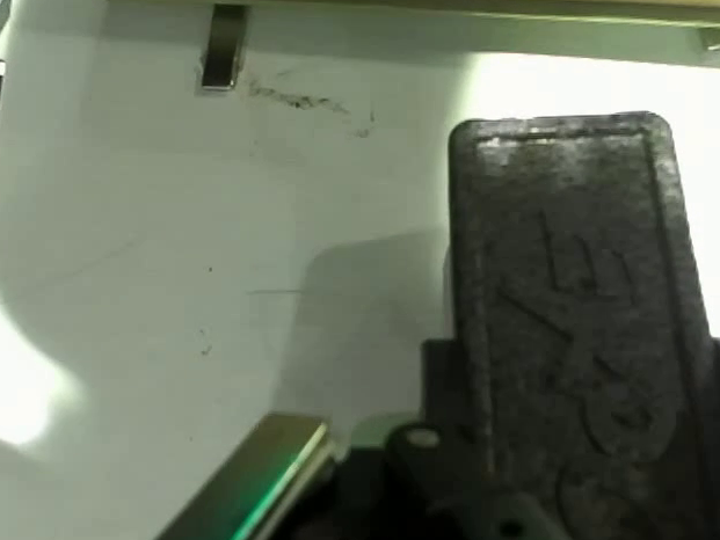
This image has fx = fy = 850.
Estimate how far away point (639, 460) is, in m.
0.145
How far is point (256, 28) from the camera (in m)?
0.255
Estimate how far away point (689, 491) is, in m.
0.143
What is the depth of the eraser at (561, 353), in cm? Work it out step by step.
Actual size ≈ 4.5 cm
Endpoints: (465, 373), (707, 324)
Size in the image = sqrt((707 - 465)^2 + (373 - 324)^2) = 247 px
Depth = focal length * actual size / size in the image = 850 * 4.5 / 247 = 15.5 cm
